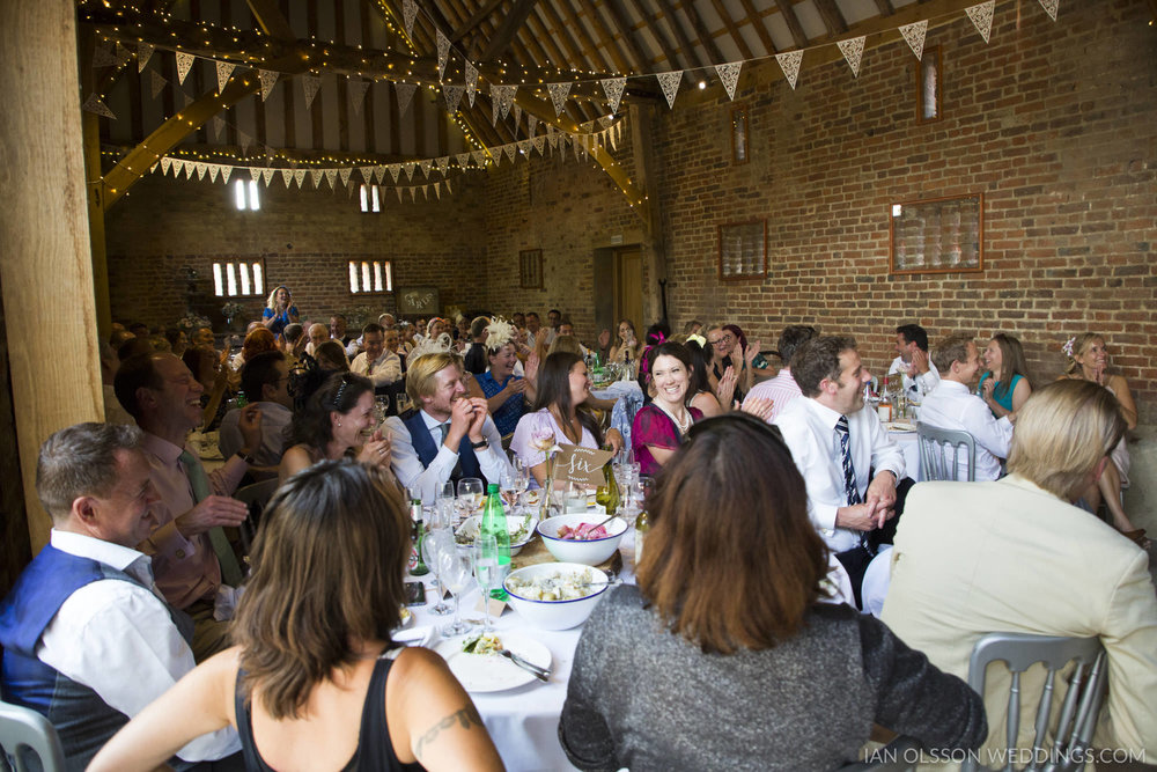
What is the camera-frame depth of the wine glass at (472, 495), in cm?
264.3
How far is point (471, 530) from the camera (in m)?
2.486
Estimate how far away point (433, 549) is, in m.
2.105
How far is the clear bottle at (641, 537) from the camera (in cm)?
231.9
